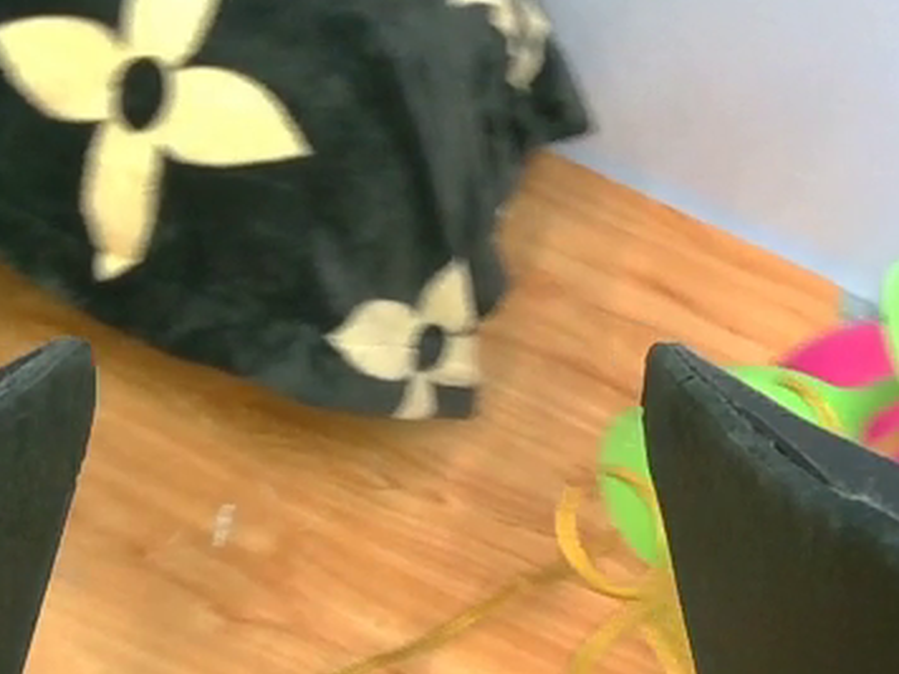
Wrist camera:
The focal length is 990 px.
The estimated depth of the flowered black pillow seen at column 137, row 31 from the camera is 18.9in.
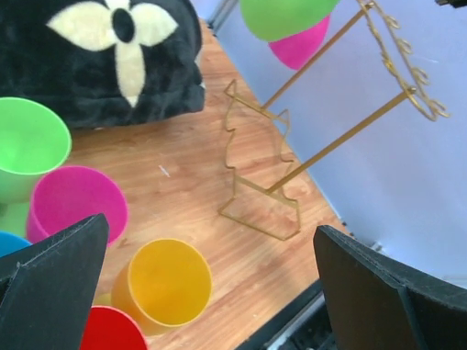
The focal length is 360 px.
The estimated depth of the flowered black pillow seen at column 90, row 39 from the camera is 15.2in.
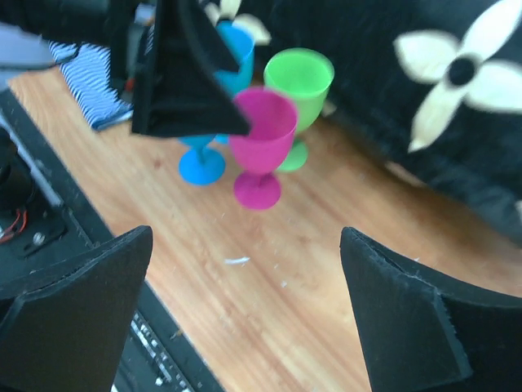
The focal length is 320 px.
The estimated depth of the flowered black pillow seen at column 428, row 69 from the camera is 14.1in.
